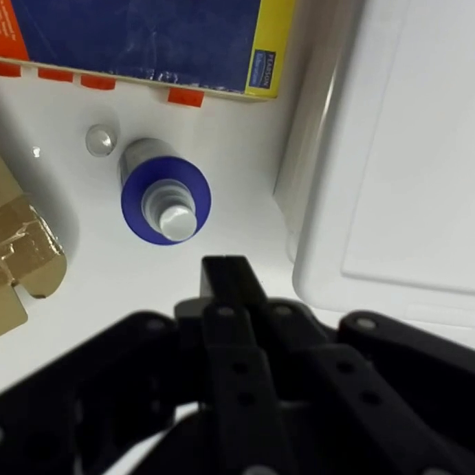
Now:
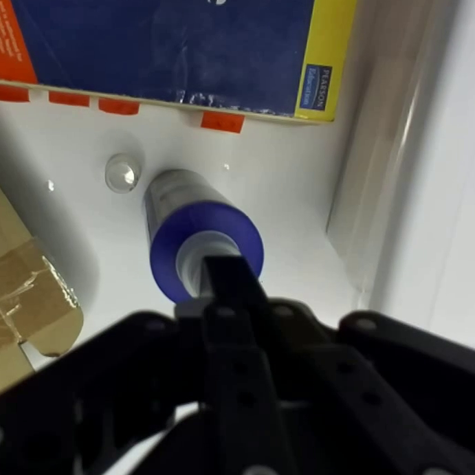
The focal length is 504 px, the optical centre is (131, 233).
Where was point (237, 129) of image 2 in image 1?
[198, 104]
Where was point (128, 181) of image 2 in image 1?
[106, 147]
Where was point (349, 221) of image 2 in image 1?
[289, 182]
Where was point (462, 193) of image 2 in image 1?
[370, 154]
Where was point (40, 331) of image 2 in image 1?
[30, 274]
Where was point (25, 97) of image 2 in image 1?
[18, 73]
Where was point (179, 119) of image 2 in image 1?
[150, 94]
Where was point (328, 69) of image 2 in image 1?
[272, 54]
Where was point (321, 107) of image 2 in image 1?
[266, 86]
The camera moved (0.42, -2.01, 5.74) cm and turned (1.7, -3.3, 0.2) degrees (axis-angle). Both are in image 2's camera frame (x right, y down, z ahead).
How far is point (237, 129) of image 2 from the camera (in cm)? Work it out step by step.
Match in image 1: (198, 104)
Lens distortion: small
With the camera's turn undone = (198, 104) rotated by (-1.7, 3.3, -0.2) degrees = (227, 118)
Disparity in y = 118 - 129 = -11 px
Pixels from centre = 118 - 233 = -115 px
Depth = (focal length * move down - pixels from centre * move ahead) / disparity = (504 * (-2.01) - (-115) * 5.74) / (-11) = (-1013.04 - (-660.1)) / (-11) = -352.94 / (-11) = 32.1 cm
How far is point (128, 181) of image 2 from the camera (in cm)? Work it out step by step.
Match in image 1: (106, 147)
Lens distortion: small
With the camera's turn undone = (106, 147) rotated by (-1.7, 3.3, -0.2) degrees = (135, 162)
Disparity in y = 162 - 181 = -19 px
Pixels from centre = 162 - 233 = -71 px
Depth = (focal length * move down - pixels from centre * move ahead) / disparity = (504 * (-2.01) - (-71) * 5.74) / (-19) = (-1013.04 - (-407.54)) / (-19) = -605.5 / (-19) = 31.9 cm
